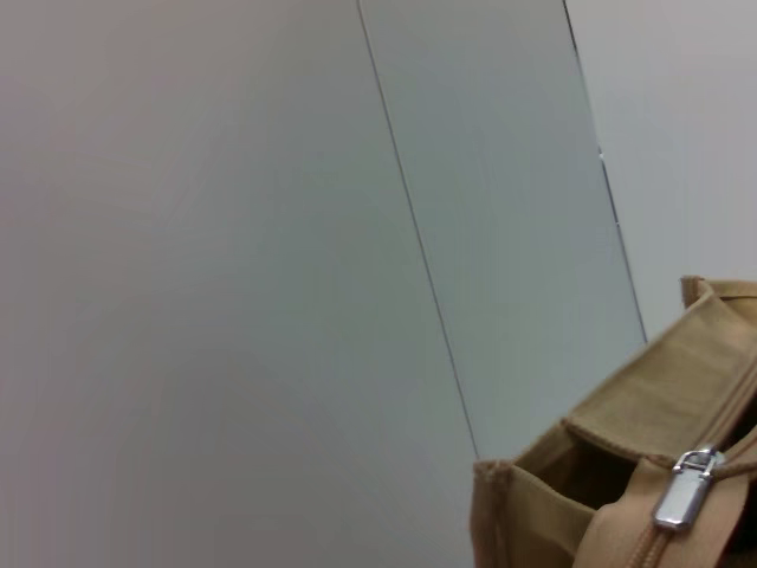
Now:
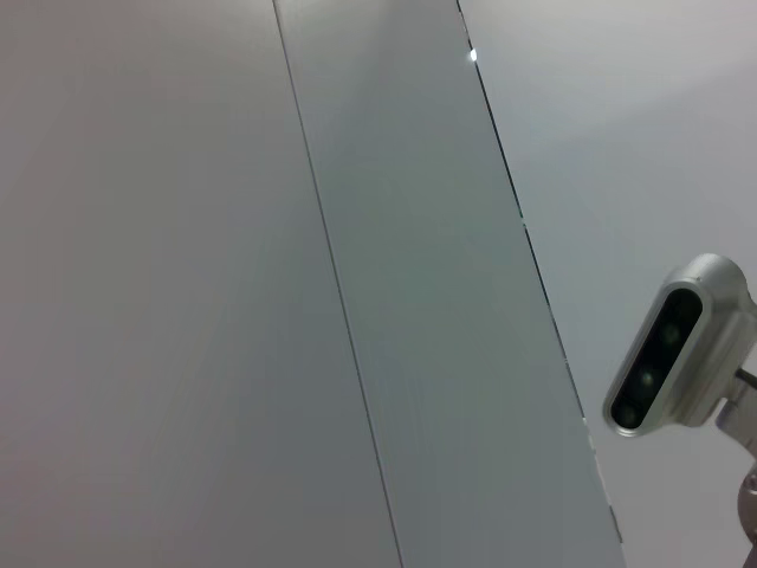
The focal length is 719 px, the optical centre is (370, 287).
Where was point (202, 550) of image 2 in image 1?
[251, 265]
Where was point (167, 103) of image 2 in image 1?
out of view
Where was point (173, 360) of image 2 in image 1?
[198, 83]
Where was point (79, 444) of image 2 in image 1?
[122, 166]
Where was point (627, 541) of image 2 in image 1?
[631, 258]
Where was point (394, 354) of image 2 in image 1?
[415, 80]
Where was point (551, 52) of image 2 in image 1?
out of view
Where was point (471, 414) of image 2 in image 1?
[490, 141]
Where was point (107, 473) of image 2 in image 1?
[153, 195]
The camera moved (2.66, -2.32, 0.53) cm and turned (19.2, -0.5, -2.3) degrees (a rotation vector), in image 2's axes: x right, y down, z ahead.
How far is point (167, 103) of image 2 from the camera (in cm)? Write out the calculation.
Same point in image 1: out of view, so can't triangulate
Depth ≈ 55.1 cm
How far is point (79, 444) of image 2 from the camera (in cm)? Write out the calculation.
Same point in image 1: (122, 166)
Lens distortion: small
With the camera's turn undone = (122, 166) rotated by (-19.2, 0.5, 2.3) degrees = (130, 399)
Parallax in x = 130 - 79 = 51 px
Pixels from centre = 130 - 370 = -240 px
Depth = (focal length * move right - pixels from centre * move ahead) / parallax = (719 * 2.66 - (-240) * 0.53) / 51 = (1912.54 - (-127.2)) / 51 = 2039.74 / 51 = 40.0 cm
